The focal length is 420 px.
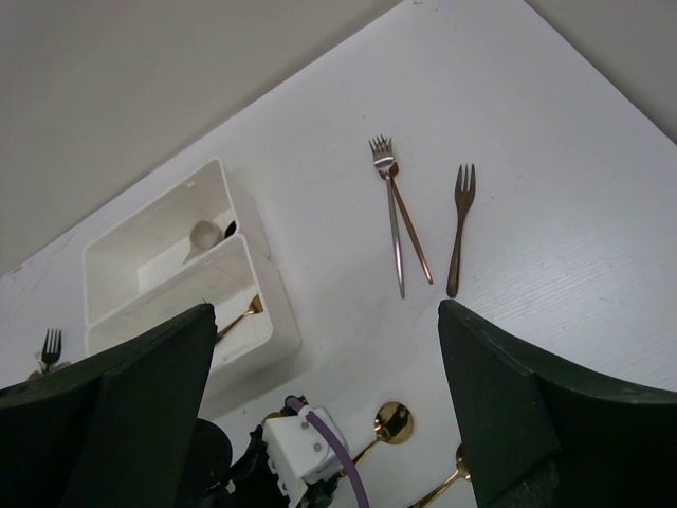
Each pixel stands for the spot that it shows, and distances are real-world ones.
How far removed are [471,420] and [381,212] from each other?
0.441 metres

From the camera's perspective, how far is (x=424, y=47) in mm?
607

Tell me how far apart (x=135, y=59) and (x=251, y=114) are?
0.618 feet

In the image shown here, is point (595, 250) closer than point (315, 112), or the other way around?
point (595, 250)

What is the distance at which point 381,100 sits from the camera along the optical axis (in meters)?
0.606

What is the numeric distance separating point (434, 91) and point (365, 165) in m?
0.139

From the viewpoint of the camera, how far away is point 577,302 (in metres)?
0.409

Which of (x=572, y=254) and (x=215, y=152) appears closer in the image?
(x=572, y=254)

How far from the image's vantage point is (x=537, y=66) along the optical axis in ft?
1.703

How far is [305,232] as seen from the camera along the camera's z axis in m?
0.579

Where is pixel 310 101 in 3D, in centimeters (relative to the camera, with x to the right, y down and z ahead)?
(-4.8, -24.9, 66.7)

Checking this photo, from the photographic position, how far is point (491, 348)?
0.096 m

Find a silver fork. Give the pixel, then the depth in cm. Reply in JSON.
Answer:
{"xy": [392, 217], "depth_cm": 52.6}

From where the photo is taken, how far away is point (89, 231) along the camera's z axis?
79.8 cm

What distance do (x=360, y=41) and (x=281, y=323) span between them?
472mm

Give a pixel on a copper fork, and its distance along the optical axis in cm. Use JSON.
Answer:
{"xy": [459, 227], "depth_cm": 48.2}

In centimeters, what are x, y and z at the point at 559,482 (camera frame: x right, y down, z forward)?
(3.6, 3.7, 6.8)

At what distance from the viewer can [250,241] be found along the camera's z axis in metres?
0.524

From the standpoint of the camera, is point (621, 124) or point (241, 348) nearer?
point (621, 124)
